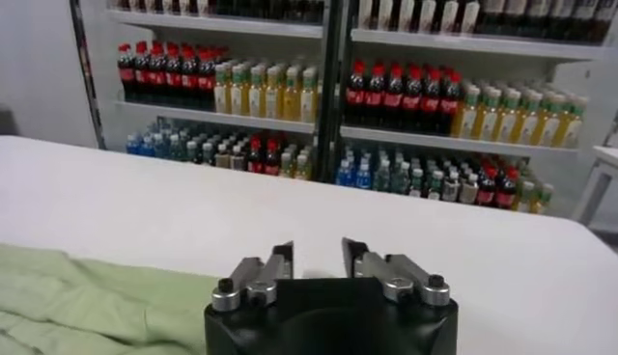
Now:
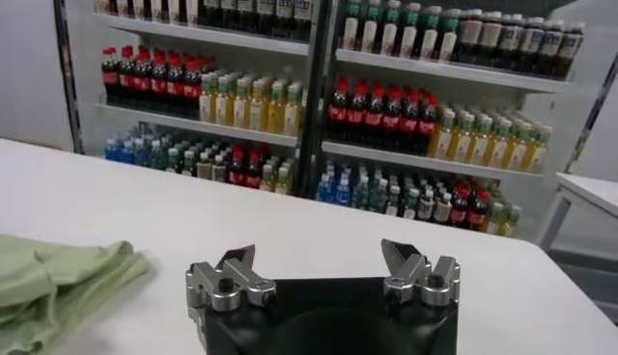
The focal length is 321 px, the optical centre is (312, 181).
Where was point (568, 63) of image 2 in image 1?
[605, 26]
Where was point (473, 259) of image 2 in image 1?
[509, 240]
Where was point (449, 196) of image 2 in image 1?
[475, 177]
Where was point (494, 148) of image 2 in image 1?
[523, 123]
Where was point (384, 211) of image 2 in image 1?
[408, 195]
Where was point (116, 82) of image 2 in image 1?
[132, 78]
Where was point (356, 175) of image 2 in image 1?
[377, 159]
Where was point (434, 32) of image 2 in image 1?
[454, 3]
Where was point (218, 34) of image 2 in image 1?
[230, 22]
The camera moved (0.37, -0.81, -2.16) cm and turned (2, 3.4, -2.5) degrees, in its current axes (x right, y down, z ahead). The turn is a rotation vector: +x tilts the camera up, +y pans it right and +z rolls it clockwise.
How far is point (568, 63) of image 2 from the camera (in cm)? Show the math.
Match in image 1: (605, 26)
Lens distortion: small
Without the rotation = (605, 26) rotated by (-2, -3.4, 2.5) degrees = (574, 58)
Disparity in x = 574 − 568 = 6 px, too small to triangulate
Depth ≈ 113.7 cm
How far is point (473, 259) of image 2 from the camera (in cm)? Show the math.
Match in image 1: (509, 240)
Lens distortion: small
Without the rotation = (509, 240) rotated by (-2, -3.4, 2.5) degrees = (482, 257)
Disparity in x = 482 − 473 = 9 px, too small to triangulate
Depth ≈ 50.7 cm
